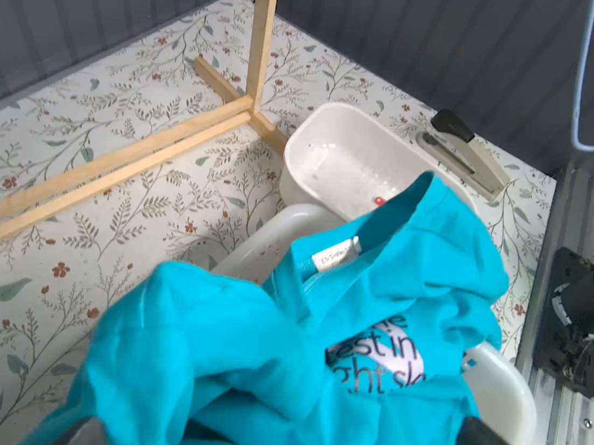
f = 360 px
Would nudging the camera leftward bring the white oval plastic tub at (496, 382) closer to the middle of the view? no
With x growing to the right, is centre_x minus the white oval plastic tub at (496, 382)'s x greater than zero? no
